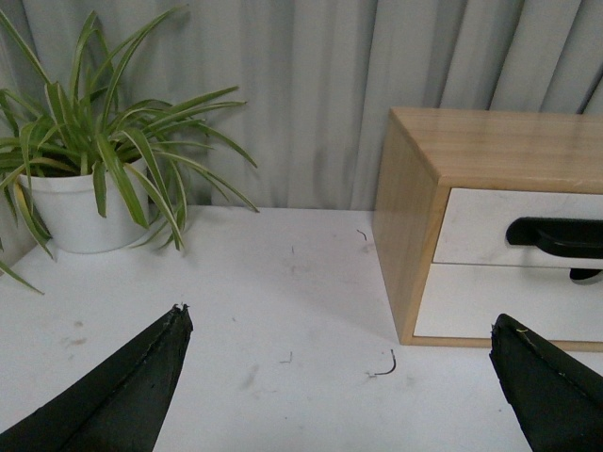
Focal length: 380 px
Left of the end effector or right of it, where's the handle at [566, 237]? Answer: Right
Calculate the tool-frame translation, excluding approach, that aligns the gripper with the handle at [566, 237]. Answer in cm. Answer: Right by 22.4 cm and down by 9.8 cm
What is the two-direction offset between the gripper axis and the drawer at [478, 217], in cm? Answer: Right by 15.1 cm and down by 8.8 cm
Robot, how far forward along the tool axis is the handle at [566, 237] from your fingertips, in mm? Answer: 201 mm
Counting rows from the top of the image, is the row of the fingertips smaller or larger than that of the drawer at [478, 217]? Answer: Larger
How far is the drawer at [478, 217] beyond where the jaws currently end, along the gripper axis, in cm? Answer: 22.1 cm
